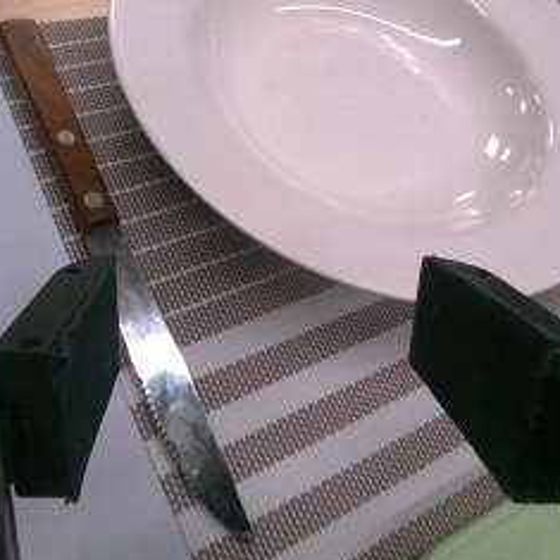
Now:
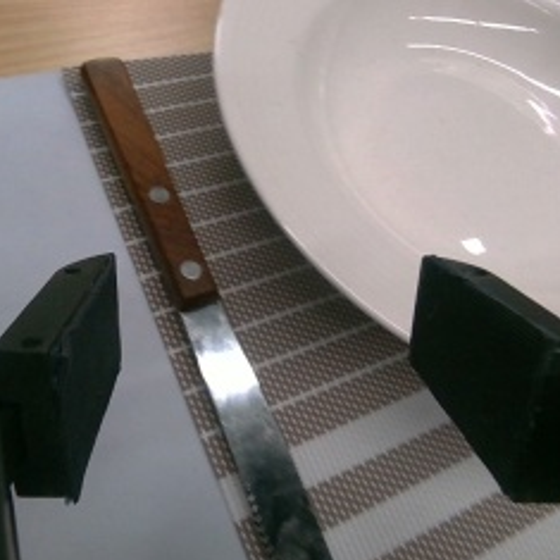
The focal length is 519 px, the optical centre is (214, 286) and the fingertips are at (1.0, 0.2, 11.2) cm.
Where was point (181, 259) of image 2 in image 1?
[84, 191]
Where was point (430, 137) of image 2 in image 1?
[310, 84]
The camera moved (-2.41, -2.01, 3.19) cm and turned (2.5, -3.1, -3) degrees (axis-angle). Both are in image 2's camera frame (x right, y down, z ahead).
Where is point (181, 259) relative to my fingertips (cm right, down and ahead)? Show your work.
Same point in image 1: (84, 191)
Lens distortion: small
Without the rotation = (84, 191) rotated by (-2.5, 3.1, 3) degrees = (119, 209)
Disparity in x = 119 - 181 = -62 px
Pixels from centre = 119 - 214 = -95 px
Depth = (focal length * move right - pixels from centre * move ahead) / disparity = (519 * (-2.41) - (-95) * 3.19) / (-62) = (-1250.79 - (-303.05)) / (-62) = -947.74 / (-62) = 15.3 cm
Right of the camera = (x - centre x) * depth / focal length = (181 - 214) * 15.3 / 519 = -1.0 cm
Down from the camera = (y - centre y) * depth / focal length = (259 - 286) * 15.3 / 519 = -0.8 cm
From the fingertips = (right, down, depth) - fingertips = (-1.0, -0.8, 15.3) - (1.0, 0.2, 11.2) = (-2.0, -1.0, 4.1) cm
Is that point where the fingertips would close? no
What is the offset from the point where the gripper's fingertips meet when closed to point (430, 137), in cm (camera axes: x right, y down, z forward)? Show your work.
Same point in image 1: (310, 84)
Lens distortion: small
Without the rotation = (310, 84) rotated by (-2.5, 3.1, 3) degrees = (347, 113)
Disparity in x = 347 - 430 = -83 px
Pixels from centre = 347 - 214 = 133 px
Depth = (focal length * move right - pixels from centre * move ahead) / disparity = (519 * (-2.41) - 133 * 3.19) / (-83) = (-1250.79 - 424.27) / (-83) = -1675.06 / (-83) = 20.2 cm
Right of the camera = (x - centre x) * depth / focal length = (430 - 214) * 20.2 / 519 = 8.4 cm
Down from the camera = (y - centre y) * depth / focal length = (137 - 286) * 20.2 / 519 = -5.8 cm
From the fingertips = (right, down, depth) - fingertips = (8.4, -5.8, 20.2) - (1.0, 0.2, 11.2) = (7.4, -6.0, 9.0) cm
Is that point where the fingertips would close? no
